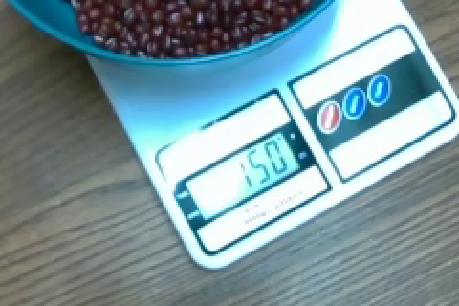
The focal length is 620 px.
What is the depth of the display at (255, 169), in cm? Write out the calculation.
Physical size ≈ 5.2 cm
Edge pixels: (195, 200), (292, 150)
Size in pixels = √((292 − 195)² + (200 − 150)²) = 109 px
Distance = focal length × physical size ÷ size in pixels = 620 × 5.2 ÷ 109 = 29.6 cm
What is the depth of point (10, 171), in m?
0.312
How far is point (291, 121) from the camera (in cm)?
30.2
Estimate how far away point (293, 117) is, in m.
0.303
